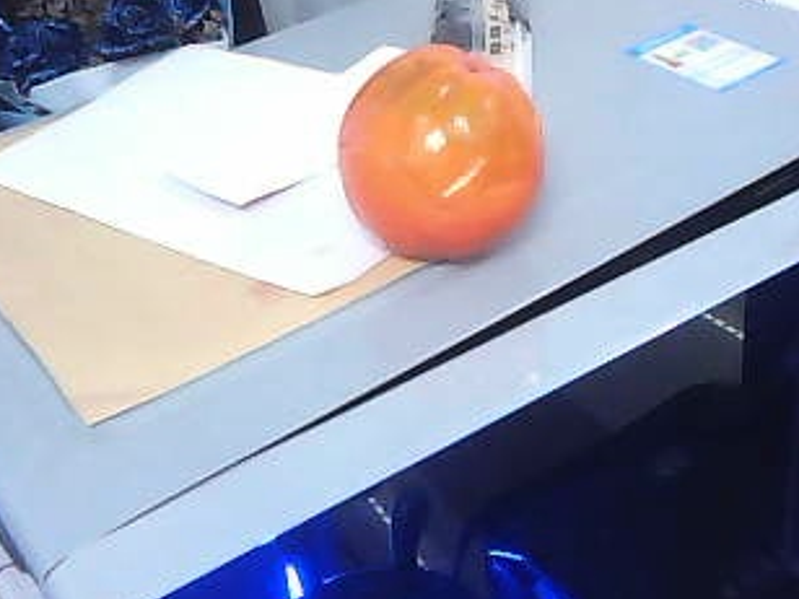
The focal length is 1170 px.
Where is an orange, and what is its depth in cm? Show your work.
Location: (439, 149)
Endpoints: (368, 80), (518, 230)
Apparent size = √((518 − 368)² + (230 − 80)²) = 212 px
Actual size ≈ 7.7 cm
Depth = focal length × actual size / apparent size = 1170 × 7.7 / 212 = 42.5 cm
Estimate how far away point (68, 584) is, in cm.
33.8
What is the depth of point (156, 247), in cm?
47.0
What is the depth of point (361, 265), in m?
0.446
